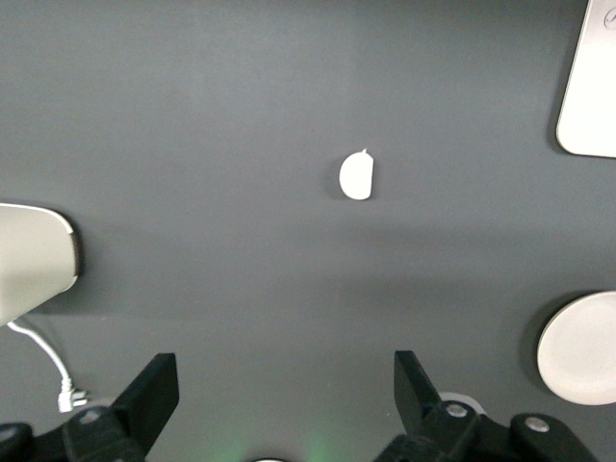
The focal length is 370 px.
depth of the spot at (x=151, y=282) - 58.8 cm
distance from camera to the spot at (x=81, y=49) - 50.0 cm
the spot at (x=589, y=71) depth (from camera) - 48.6 cm
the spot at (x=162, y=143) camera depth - 53.0 cm
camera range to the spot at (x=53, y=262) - 51.1 cm
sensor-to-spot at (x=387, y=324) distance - 59.5 cm
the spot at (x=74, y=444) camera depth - 9.6 cm
